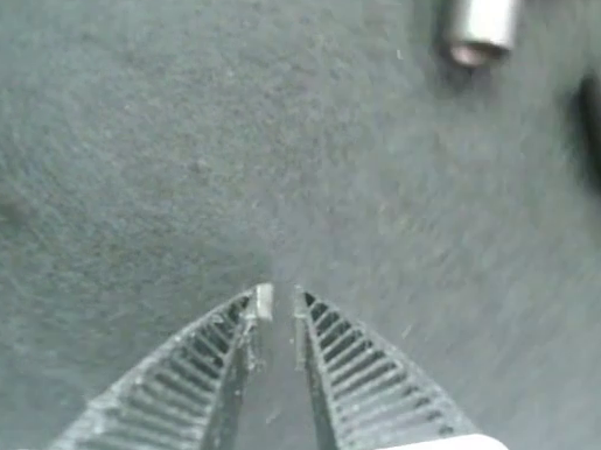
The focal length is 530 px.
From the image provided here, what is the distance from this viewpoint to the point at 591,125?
14.0 cm

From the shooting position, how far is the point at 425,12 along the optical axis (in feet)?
0.46

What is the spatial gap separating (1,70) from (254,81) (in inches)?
2.46

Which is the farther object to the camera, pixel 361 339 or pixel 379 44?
pixel 379 44

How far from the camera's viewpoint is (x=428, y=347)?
0.442 ft

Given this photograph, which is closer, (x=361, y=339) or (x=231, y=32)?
(x=361, y=339)

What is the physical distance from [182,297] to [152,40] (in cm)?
6.6

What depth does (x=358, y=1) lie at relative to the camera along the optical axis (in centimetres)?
13.9

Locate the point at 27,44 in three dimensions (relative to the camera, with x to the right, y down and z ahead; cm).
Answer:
(-6.8, -4.5, 13.4)

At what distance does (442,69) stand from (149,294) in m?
0.10

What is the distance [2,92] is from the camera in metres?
0.13

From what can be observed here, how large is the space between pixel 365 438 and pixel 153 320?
0.07 metres

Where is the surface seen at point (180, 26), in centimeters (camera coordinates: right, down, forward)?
(-3.0, -5.0, 13.6)

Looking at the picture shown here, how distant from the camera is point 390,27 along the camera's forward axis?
0.14 m

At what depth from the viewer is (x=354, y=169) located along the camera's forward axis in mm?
137

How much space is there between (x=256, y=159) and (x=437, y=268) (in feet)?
0.18

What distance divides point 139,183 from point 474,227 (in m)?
0.09

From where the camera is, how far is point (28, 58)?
13.4 cm

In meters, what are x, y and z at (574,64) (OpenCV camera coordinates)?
(0.073, -0.043, 0.141)

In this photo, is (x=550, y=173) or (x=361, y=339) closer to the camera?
(x=361, y=339)

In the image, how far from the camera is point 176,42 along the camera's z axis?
0.447ft
